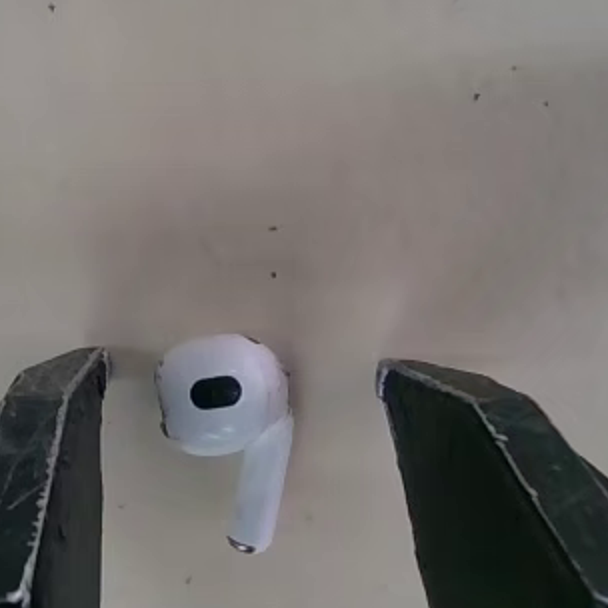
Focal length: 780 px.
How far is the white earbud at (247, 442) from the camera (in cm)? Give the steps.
Real size: about 1.4 cm
Endpoints: (184, 451), (291, 436)
Apparent size = sqrt((291 - 184)^2 + (451 - 436)^2) = 108 px
Depth = focal length * real size / apparent size = 780 * 1.4 / 108 = 10.1 cm
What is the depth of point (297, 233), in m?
0.096
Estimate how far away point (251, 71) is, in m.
0.090
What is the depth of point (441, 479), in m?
0.080
